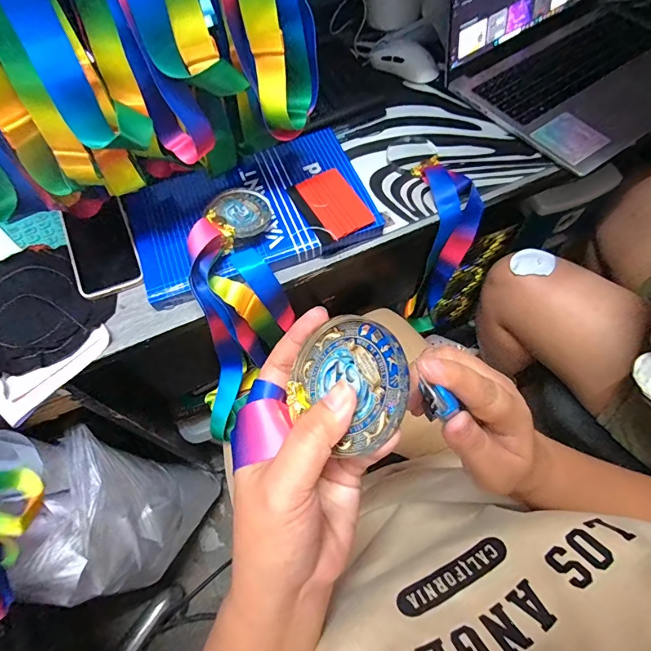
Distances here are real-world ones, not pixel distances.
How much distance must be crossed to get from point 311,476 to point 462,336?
0.922m

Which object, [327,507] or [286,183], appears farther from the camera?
[286,183]

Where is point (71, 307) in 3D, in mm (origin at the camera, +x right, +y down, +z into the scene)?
(-292, -20, 468)

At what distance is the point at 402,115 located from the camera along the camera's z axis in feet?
1.985

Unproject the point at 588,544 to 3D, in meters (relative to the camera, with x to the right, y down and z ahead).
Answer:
(0.154, 0.128, 0.237)

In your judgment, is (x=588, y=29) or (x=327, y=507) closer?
(x=327, y=507)

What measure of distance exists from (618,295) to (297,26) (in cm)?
56.5

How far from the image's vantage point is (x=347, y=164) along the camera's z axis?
1.724ft

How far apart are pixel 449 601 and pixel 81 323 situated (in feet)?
1.456

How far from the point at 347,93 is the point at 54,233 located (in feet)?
1.493

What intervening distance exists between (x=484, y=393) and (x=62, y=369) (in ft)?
1.403

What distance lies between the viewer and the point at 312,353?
0.221 meters

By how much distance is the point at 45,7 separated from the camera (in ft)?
0.948

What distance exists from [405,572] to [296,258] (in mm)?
336

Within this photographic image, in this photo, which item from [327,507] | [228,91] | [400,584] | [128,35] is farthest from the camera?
[228,91]

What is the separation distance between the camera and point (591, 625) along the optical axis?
20.3 cm

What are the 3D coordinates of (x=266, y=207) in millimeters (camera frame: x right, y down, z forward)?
(-69, -136, 469)

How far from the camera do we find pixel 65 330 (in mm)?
455

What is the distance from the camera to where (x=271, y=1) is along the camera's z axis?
347mm

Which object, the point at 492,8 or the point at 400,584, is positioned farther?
the point at 492,8

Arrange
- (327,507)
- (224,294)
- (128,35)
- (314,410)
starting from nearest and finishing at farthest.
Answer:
1. (314,410)
2. (327,507)
3. (128,35)
4. (224,294)

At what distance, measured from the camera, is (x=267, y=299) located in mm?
485

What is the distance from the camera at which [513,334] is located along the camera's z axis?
69.9 cm
